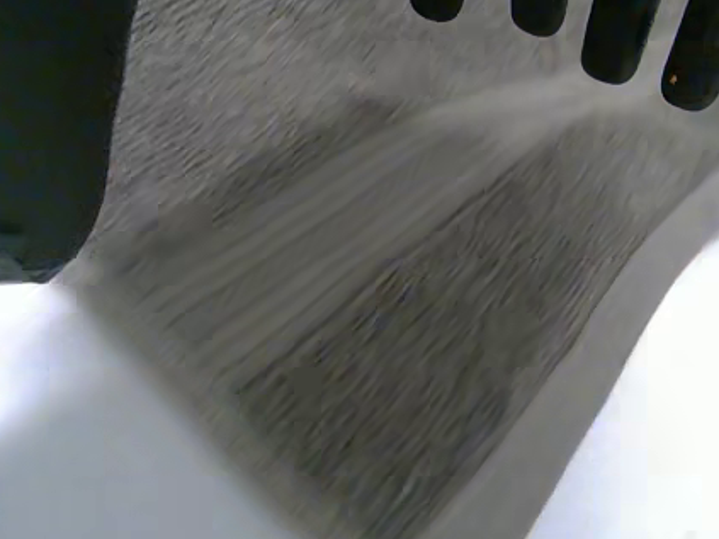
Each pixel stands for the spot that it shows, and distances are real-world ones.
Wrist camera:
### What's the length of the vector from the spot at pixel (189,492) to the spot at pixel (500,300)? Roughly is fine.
101 mm.

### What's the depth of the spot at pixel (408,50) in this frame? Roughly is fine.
237 mm.

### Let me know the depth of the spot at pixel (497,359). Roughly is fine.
186 mm.

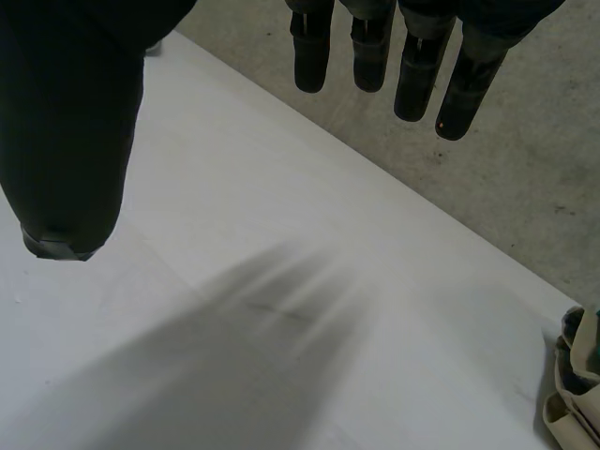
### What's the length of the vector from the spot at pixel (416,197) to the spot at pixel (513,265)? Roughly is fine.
186 mm.

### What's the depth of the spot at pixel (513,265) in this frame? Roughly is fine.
584 mm.

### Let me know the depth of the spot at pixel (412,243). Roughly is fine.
446 mm.

